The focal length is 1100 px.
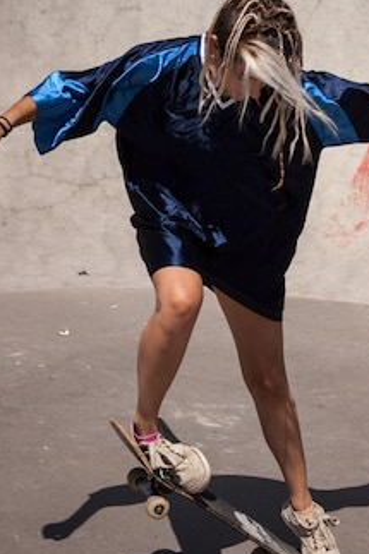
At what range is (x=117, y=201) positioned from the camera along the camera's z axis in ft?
23.3

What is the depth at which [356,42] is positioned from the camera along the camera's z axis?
699cm

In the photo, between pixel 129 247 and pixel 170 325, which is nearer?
pixel 170 325

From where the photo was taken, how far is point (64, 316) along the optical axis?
5.99m

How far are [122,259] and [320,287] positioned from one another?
123 cm

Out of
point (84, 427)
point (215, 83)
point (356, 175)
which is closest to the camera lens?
point (215, 83)

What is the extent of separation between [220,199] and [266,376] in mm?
516

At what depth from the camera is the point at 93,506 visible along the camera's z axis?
3735 mm

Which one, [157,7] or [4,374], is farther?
[157,7]

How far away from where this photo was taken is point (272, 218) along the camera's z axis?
3.07 metres

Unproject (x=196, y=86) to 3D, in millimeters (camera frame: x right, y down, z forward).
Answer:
(33, -533, 3056)

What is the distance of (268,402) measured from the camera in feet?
10.4

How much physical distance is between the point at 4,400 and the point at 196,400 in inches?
32.1

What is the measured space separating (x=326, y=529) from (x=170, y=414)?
1.46 metres

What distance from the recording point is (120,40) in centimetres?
737

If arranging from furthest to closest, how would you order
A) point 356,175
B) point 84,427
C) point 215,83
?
point 356,175 > point 84,427 > point 215,83

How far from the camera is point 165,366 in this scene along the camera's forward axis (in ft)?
10.1

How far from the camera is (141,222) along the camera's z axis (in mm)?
3178

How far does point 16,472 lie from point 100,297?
2484mm

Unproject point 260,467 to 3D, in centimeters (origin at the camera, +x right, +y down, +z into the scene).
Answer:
(28, 70, 414)

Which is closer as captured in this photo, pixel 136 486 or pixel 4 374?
pixel 136 486

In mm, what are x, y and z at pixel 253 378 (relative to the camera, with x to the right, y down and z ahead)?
(195, 286, 3157)

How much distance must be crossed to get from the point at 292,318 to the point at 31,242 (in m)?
1.80
